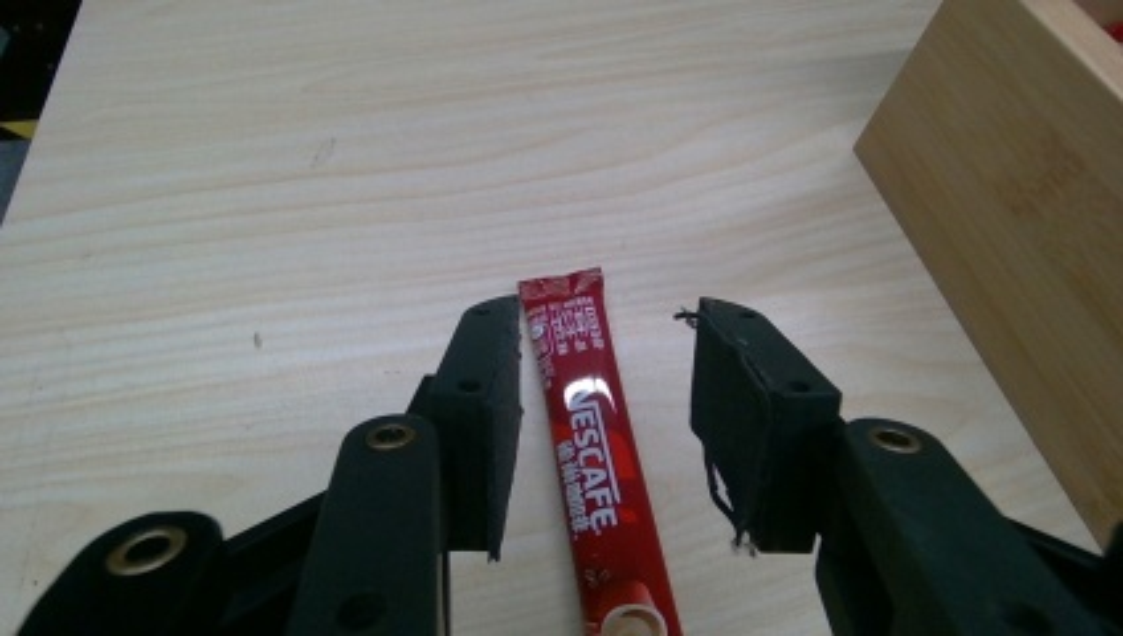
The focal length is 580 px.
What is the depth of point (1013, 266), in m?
0.163
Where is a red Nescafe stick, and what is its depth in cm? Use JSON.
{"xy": [591, 465], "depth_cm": 14.9}
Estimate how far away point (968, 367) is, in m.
0.178
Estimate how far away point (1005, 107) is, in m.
0.158
